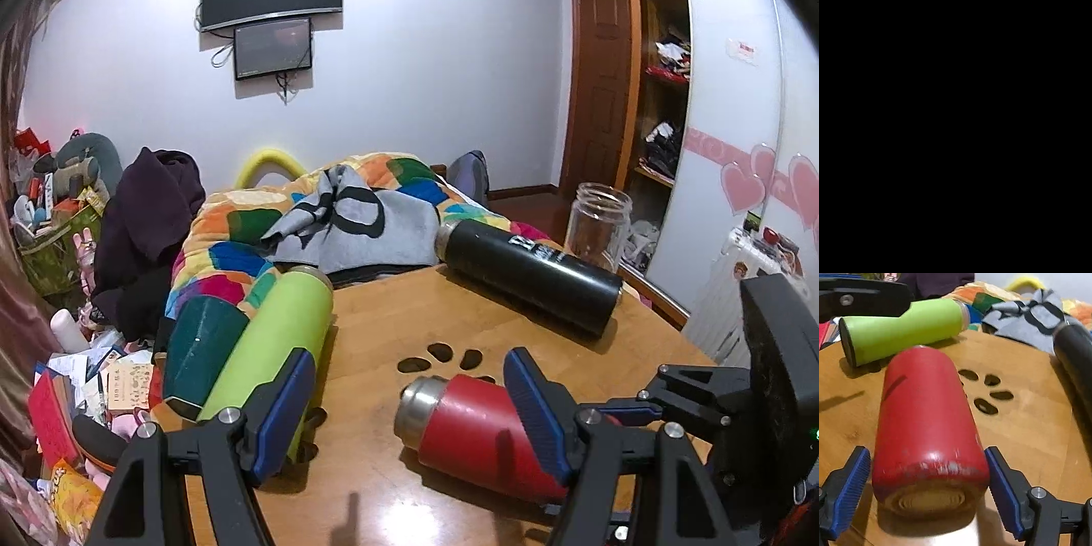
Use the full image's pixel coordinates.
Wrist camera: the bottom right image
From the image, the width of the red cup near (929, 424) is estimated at 54 millimeters.
